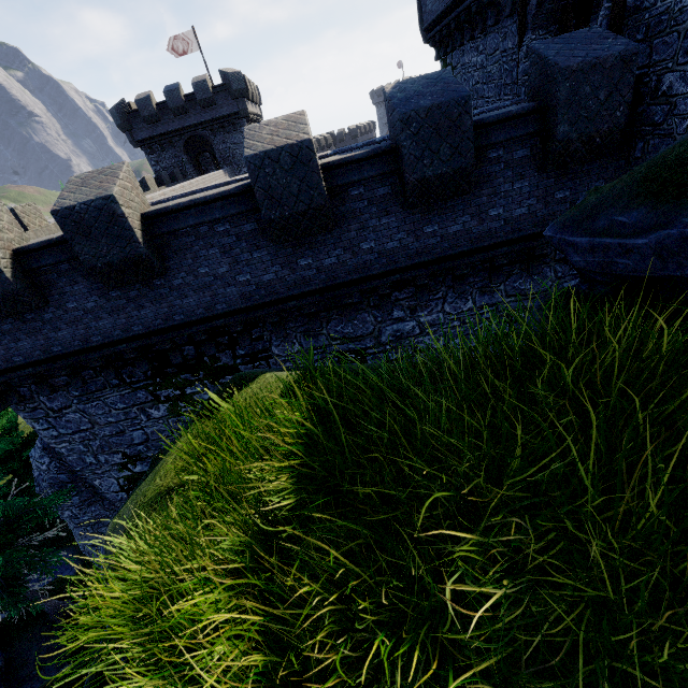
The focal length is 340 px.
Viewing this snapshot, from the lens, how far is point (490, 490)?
202 cm

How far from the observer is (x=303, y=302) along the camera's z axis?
8719 mm

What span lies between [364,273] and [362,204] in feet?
5.11

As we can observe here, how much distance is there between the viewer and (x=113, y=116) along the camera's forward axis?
97.8 ft

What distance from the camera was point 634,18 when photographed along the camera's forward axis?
6.62 metres

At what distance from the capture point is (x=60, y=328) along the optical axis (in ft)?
28.0

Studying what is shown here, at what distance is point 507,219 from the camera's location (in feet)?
26.1

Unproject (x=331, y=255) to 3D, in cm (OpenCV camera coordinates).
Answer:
(-29, -208, 808)

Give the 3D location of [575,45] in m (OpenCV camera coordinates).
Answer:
(4.36, -5.61, 6.47)

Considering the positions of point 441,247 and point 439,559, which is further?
point 441,247

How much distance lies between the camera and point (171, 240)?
7.64 meters

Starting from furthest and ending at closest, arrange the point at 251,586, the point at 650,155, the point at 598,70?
the point at 650,155 > the point at 598,70 > the point at 251,586

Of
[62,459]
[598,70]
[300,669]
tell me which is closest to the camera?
[300,669]

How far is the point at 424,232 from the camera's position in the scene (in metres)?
7.97

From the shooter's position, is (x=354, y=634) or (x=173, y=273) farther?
(x=173, y=273)

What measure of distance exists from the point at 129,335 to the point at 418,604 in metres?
9.16

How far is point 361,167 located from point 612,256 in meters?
4.93

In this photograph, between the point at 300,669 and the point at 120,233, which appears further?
the point at 120,233

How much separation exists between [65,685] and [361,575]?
300 inches

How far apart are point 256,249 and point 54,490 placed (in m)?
11.8

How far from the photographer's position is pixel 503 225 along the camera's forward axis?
8016 millimetres

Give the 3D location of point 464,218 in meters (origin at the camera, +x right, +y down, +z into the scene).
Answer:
(2.77, -2.87, 7.88)

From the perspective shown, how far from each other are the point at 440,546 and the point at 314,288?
721cm
